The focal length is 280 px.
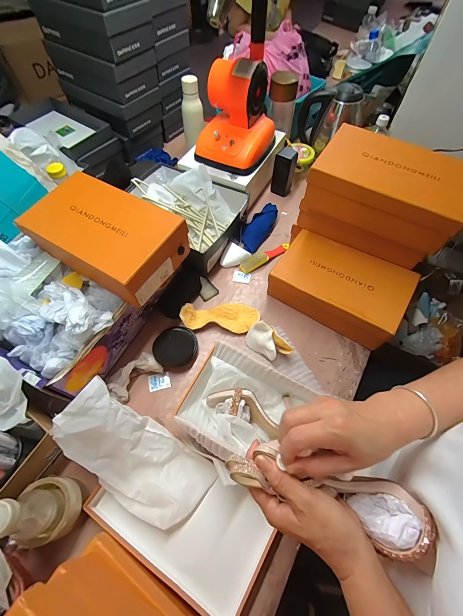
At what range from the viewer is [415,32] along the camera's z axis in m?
1.139

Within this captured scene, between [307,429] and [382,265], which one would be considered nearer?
[307,429]

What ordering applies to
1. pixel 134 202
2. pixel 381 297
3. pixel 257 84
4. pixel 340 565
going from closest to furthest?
pixel 340 565 → pixel 134 202 → pixel 381 297 → pixel 257 84

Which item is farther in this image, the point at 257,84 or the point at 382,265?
the point at 257,84

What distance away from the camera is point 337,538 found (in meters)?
0.252

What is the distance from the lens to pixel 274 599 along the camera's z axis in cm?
44.2

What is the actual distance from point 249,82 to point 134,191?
1.321 feet

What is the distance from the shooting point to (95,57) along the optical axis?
75.1cm

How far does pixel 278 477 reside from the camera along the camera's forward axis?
0.277m

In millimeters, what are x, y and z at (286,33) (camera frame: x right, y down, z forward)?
(175, -872, 890)

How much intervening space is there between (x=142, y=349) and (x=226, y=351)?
22.0 cm

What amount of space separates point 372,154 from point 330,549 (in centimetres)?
63.5

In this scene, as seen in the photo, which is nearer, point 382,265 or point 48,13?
point 382,265

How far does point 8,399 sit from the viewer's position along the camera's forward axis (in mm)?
462

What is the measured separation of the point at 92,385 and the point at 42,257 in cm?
34.1

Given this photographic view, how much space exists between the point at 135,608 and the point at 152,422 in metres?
0.237

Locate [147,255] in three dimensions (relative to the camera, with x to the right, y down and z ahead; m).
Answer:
(-0.149, -0.093, 0.500)

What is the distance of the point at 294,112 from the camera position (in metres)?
0.909

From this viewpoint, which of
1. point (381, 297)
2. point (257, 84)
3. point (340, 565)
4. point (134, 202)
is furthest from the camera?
point (257, 84)

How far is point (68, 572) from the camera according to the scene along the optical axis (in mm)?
328

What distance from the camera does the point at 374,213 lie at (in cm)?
54.9

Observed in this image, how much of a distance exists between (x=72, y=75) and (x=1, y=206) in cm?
56.5

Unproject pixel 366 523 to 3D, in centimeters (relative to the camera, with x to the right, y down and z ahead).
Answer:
(13.2, 21.0, 27.3)
